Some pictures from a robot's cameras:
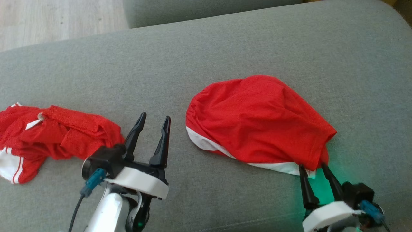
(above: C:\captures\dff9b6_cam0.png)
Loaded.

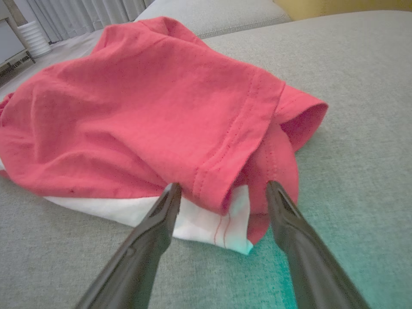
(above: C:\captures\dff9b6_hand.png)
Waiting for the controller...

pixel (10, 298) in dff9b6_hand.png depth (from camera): 0.124 meters
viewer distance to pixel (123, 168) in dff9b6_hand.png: 0.137 meters
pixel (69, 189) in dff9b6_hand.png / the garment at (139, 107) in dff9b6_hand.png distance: 0.070 meters
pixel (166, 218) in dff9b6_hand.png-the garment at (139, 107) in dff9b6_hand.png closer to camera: pixel (166, 218) in dff9b6_hand.png
